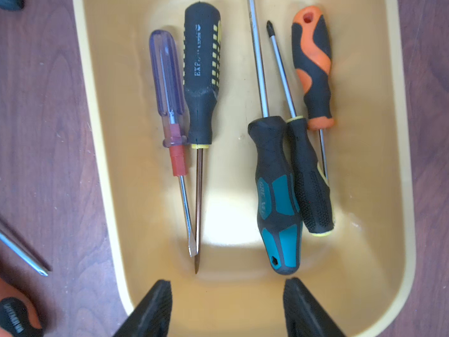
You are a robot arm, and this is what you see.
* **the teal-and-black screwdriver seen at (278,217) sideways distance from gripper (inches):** 1.3 right
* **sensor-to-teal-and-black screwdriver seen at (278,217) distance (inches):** 5.7
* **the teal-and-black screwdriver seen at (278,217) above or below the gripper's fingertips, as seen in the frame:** above
